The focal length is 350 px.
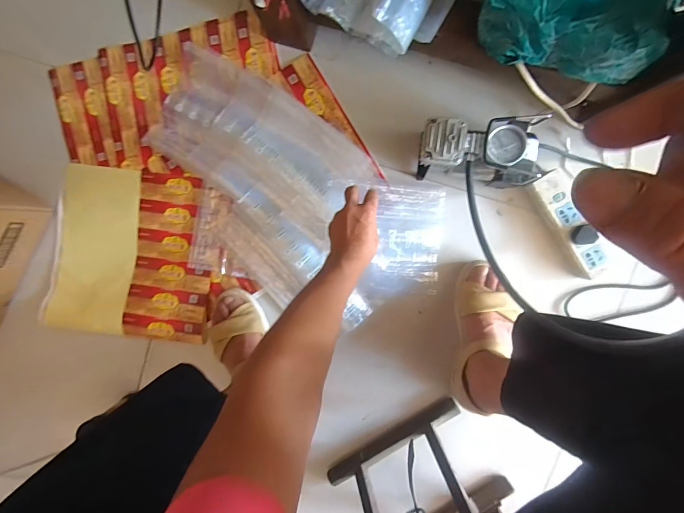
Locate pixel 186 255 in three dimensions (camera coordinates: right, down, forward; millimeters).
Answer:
(-303, -1, 676)

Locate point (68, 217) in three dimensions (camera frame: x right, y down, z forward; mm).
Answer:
(-563, -80, 713)

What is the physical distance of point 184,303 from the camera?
0.668 metres

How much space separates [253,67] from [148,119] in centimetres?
23.1

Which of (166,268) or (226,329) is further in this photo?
(166,268)

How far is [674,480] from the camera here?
0.833 ft

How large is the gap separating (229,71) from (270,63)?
76 mm

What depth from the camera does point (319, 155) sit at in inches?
24.31

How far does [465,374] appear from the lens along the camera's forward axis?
539 mm

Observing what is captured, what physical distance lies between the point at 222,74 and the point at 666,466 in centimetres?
77.2

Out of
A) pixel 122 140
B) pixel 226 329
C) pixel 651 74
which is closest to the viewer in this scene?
pixel 651 74

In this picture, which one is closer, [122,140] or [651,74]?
[651,74]

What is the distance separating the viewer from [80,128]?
68.2 cm

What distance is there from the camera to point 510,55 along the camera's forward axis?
45.9 centimetres

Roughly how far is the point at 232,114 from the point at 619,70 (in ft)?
1.889

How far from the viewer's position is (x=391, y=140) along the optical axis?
630 mm

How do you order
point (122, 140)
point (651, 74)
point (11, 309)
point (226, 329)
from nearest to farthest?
point (651, 74), point (226, 329), point (122, 140), point (11, 309)

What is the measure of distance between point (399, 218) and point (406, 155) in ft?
0.380

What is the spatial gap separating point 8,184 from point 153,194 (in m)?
0.306

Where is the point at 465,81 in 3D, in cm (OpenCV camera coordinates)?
(20.8, -29.6, 58.3)

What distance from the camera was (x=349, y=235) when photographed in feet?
1.617

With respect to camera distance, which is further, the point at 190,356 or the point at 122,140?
the point at 190,356

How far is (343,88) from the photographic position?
62.8 centimetres
